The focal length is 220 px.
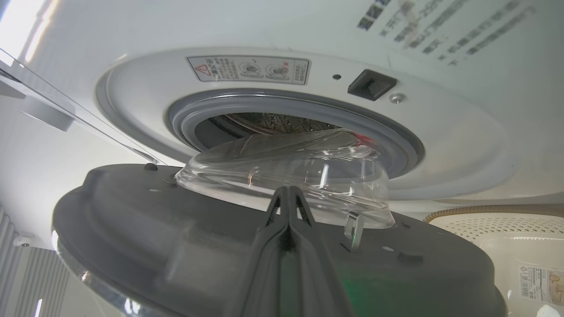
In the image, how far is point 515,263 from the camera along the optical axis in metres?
0.376

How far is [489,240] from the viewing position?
15.17 inches
